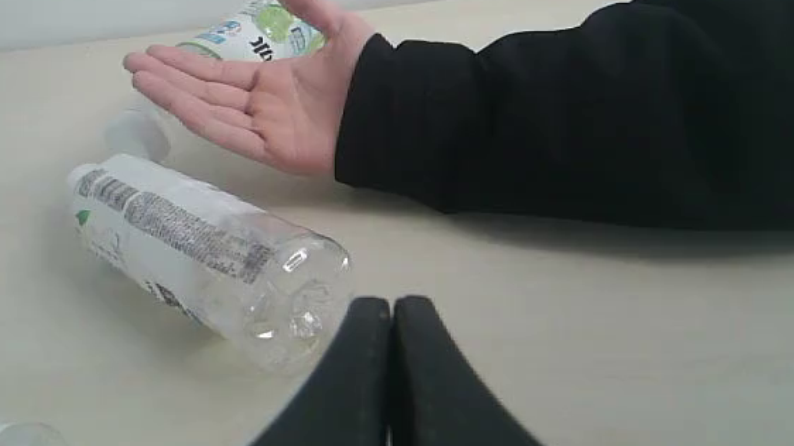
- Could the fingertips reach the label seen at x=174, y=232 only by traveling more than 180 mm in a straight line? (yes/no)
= yes
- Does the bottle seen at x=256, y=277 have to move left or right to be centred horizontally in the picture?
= right
